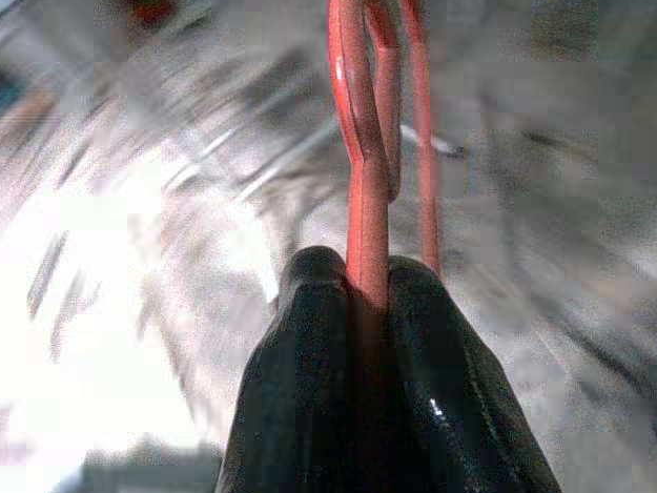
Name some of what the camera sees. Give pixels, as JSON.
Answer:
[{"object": "red hanger", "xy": [361, 121]}]

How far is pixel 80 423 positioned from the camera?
91.8 cm

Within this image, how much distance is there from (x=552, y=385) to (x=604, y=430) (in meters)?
0.084

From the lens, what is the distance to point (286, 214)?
1017 mm

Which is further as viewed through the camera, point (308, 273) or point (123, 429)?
point (123, 429)

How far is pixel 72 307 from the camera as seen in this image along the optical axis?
1.120m

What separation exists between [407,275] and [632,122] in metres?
0.999

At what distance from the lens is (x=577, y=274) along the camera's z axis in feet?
2.470

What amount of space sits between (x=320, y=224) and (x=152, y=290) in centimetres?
44.7

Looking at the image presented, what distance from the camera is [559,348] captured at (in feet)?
2.205

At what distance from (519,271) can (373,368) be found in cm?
78.8

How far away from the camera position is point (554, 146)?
0.865m

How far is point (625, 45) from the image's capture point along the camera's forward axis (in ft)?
3.031

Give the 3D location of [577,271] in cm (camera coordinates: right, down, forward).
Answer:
(44.6, 4.5, 75.5)

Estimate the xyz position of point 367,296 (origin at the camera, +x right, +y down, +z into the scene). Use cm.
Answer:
(0.7, 0.9, 7.7)

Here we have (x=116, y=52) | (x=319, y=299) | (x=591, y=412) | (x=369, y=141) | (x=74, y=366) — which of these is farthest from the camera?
(x=74, y=366)

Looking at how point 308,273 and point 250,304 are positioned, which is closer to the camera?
point 308,273

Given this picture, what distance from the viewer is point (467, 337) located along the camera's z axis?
6.4 cm
